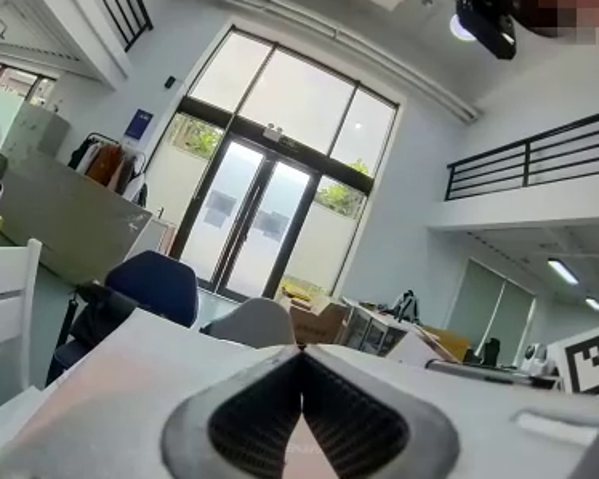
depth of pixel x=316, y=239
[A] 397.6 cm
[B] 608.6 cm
[A]
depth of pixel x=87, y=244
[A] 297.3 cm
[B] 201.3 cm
[B]
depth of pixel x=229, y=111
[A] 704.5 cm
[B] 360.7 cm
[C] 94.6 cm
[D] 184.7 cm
[B]
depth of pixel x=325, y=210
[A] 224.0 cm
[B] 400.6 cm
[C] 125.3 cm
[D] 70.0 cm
[B]
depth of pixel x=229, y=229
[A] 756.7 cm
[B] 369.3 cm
[B]
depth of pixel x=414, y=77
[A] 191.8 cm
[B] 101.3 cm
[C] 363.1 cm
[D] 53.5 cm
[C]
